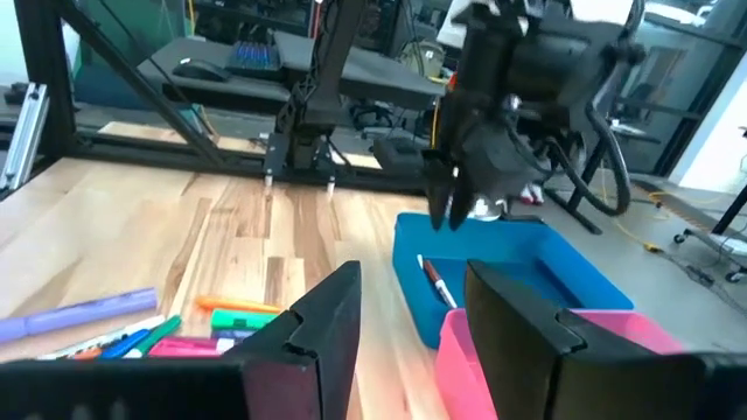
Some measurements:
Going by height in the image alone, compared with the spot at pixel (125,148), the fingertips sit lower.
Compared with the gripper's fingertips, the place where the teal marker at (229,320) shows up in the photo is lower.
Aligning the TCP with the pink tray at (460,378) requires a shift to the right.
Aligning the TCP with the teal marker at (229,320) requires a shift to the left.
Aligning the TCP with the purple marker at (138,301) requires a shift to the left.
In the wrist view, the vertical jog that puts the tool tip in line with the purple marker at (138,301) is 0.149 m down.
